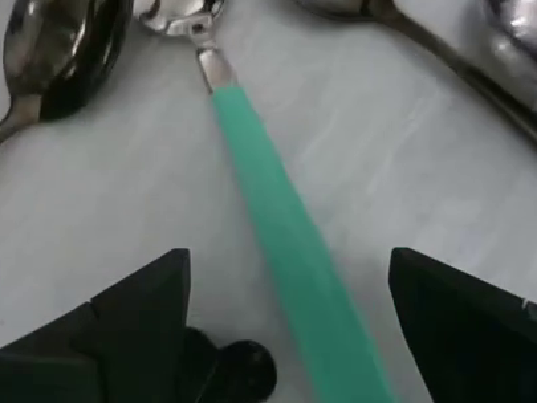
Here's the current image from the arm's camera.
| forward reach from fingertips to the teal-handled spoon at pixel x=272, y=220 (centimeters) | 1.9 |
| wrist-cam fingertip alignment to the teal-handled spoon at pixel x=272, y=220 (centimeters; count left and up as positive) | +0.3, +0.3 |
